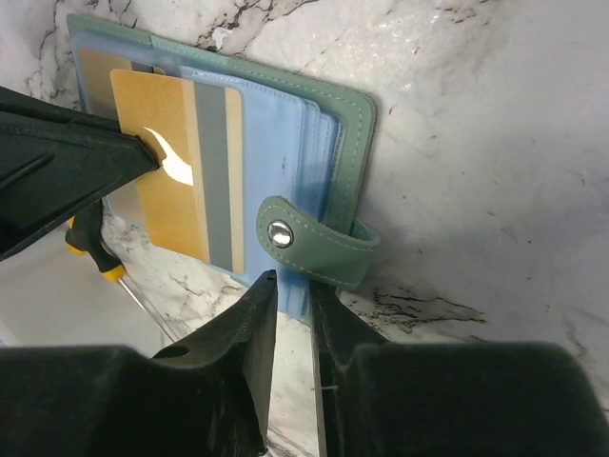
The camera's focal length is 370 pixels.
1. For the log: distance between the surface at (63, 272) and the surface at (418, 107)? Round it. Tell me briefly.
Just about 29 centimetres.
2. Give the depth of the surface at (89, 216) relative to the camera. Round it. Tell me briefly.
I'd say 25 centimetres.
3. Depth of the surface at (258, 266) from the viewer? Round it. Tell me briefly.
Depth: 16 centimetres.
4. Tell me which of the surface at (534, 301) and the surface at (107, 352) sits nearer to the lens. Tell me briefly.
The surface at (107, 352), it seems.
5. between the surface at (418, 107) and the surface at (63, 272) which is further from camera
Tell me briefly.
Probably the surface at (63, 272).
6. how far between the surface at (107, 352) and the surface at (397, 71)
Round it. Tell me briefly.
Estimated: 10 centimetres.
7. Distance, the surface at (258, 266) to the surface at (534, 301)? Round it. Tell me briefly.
That's roughly 10 centimetres.
